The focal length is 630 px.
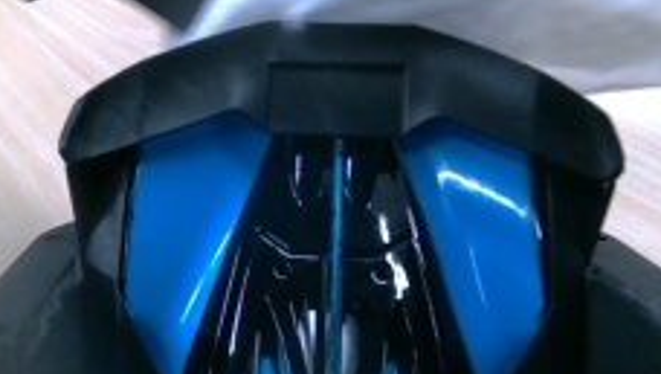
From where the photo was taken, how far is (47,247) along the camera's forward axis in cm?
8.2

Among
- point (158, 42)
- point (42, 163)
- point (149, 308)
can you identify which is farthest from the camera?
point (158, 42)

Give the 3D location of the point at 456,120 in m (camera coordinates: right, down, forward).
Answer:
(0.014, -0.008, 0.076)

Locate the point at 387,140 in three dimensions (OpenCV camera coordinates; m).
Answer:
(0.006, -0.005, 0.077)

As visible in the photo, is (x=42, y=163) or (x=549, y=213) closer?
(x=549, y=213)

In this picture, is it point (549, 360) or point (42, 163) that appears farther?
point (42, 163)

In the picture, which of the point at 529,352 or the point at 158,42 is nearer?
the point at 529,352

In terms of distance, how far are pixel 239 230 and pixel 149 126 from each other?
1.7 cm

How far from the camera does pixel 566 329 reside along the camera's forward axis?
0.079 metres

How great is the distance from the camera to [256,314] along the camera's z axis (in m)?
0.075

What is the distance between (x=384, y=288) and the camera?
2.98 inches

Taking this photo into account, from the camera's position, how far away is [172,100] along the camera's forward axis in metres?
0.075

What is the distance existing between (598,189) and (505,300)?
1.8cm

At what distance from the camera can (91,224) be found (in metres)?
0.075

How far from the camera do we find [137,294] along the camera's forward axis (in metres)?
0.072

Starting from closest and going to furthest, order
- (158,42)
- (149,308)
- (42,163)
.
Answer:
(149,308)
(42,163)
(158,42)

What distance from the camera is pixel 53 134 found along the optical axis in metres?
0.279

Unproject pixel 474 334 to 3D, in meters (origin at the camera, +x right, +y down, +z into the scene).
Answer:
(0.016, 0.017, 0.074)

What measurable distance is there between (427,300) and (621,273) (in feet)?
0.079

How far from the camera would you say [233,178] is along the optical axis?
0.075 m
